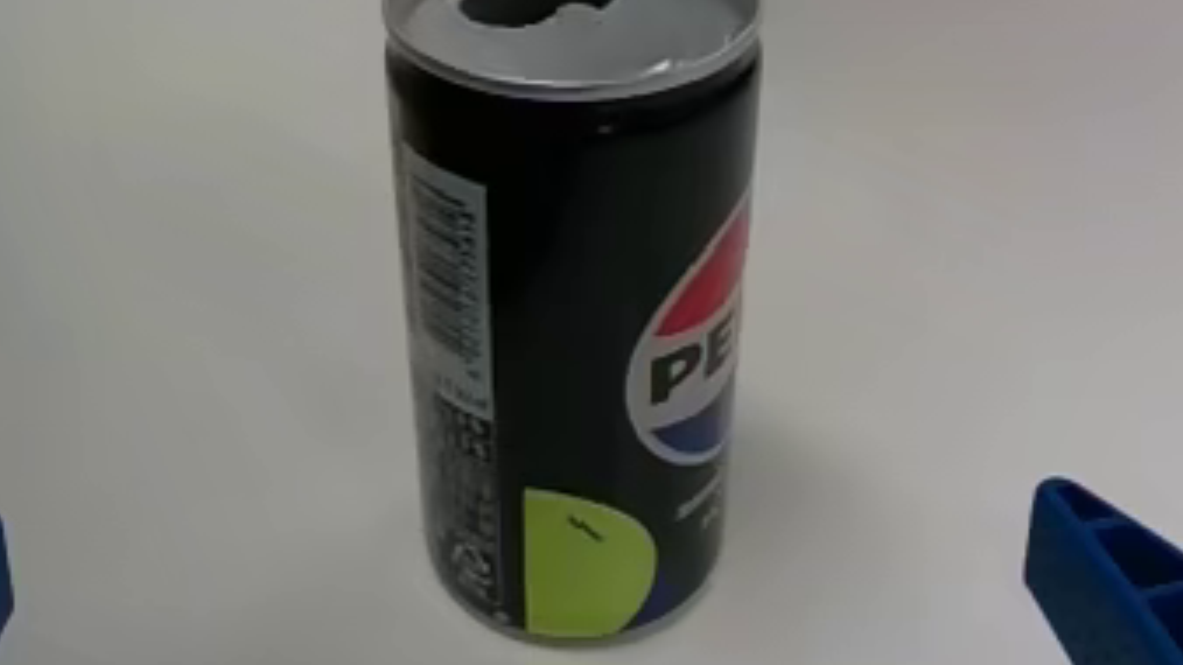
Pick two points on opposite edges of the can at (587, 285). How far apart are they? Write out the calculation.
True size: about 4.9 cm
Endpoints: (404, 285), (743, 285)
Size in pixels = 743 - 404 = 339 px
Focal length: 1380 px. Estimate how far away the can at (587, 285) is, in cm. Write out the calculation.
Depth = focal length * true size / size in pixels = 1380 * 4.9 / 339 = 19.9 cm
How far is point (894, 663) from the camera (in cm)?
21.6
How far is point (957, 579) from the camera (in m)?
0.23
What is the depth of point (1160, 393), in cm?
26.8
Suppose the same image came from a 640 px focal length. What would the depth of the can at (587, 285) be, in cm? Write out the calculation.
Depth = focal length * true size / size in pixels = 640 * 4.9 / 339 = 9.3 cm
